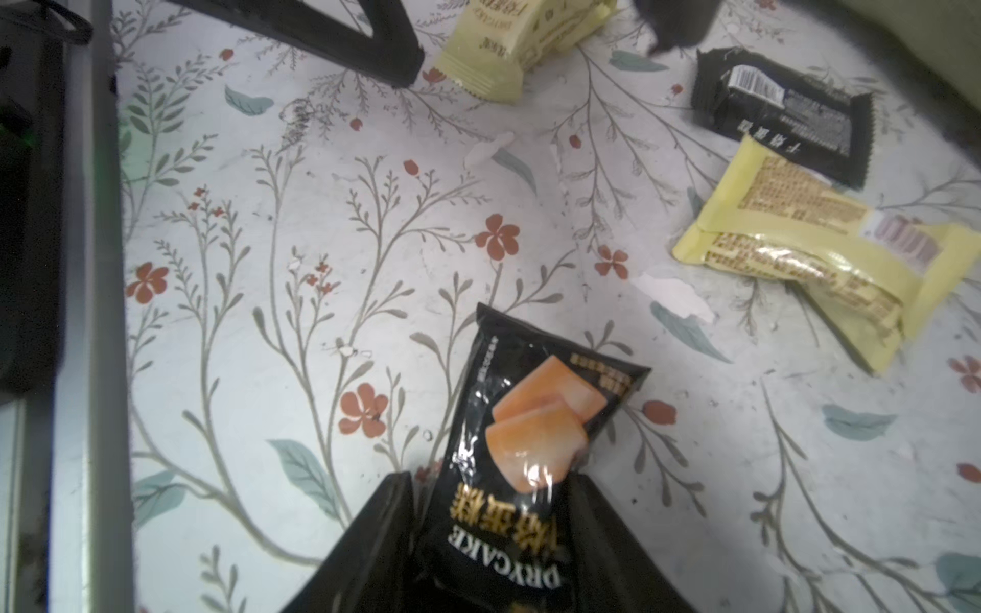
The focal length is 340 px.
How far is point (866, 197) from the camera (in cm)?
16.0
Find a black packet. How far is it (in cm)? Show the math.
Pixel: (757, 98)
Edge pixels: (695, 82), (871, 144)
Span in pixels = √((871 − 695)² + (144 − 82)²) = 187 px
Actual span ≈ 8.7 cm
Distance from the camera = focal length × actual span / span in pixels = 340 × 8.7 / 187 = 15.8 cm
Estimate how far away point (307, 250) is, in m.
0.133
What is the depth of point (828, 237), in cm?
11.3
